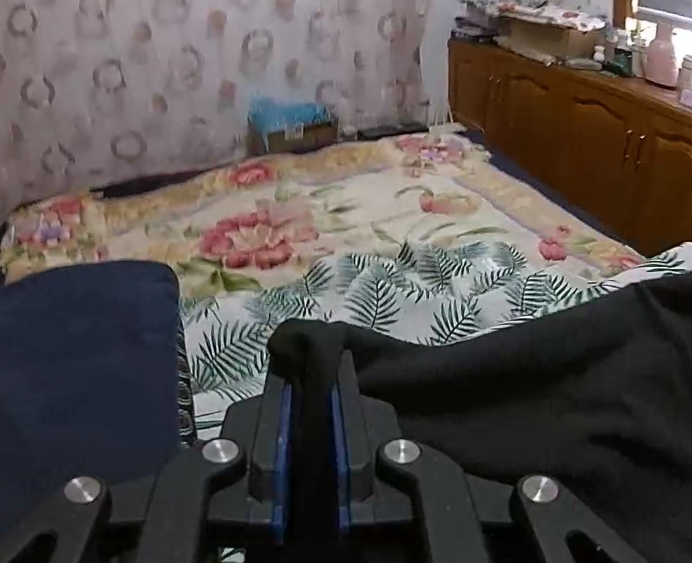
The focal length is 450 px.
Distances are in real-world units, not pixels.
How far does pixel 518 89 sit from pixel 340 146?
0.913 m

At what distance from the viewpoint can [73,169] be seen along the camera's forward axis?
1.604 meters

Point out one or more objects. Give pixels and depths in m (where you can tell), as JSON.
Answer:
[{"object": "bed", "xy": [389, 230], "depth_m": 0.966}, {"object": "navy pillow", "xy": [39, 406], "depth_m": 0.158}, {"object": "black garment", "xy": [645, 406]}]

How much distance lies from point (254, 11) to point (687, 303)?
184.0 cm

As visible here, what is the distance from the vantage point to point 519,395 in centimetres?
16.7

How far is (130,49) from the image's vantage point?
1440 millimetres

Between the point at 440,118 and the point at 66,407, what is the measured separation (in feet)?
7.364

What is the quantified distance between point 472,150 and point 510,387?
126.9 cm

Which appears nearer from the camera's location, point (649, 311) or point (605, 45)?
point (649, 311)

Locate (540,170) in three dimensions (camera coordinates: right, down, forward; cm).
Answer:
(81.3, -44.3, 170.1)

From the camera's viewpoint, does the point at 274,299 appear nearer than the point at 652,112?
Yes

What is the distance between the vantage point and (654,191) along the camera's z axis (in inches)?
46.64

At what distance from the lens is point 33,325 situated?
0.620 ft

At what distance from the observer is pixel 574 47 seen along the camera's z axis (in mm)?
1351

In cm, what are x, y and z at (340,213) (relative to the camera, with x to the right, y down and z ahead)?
(-1.3, -15.9, 104.3)

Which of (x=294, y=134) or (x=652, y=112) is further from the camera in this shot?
(x=294, y=134)

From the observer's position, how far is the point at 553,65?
1420 millimetres

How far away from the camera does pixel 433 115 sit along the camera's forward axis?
2.110 m
